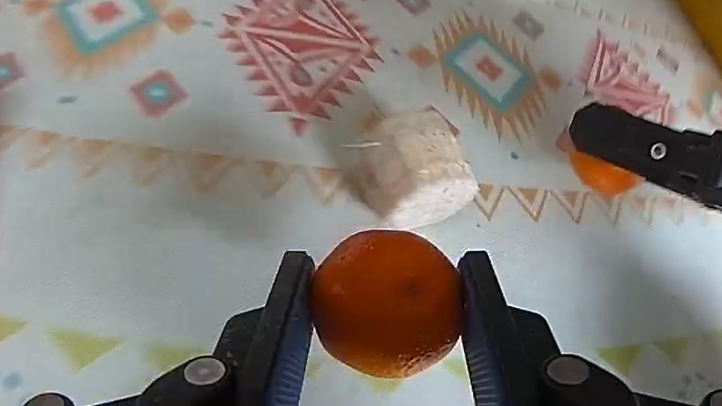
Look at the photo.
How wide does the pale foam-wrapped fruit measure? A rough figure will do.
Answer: Edge to edge, the pale foam-wrapped fruit spans 4 centimeters.
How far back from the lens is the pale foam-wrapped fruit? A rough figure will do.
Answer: In camera coordinates, the pale foam-wrapped fruit has a depth of 17 centimeters.
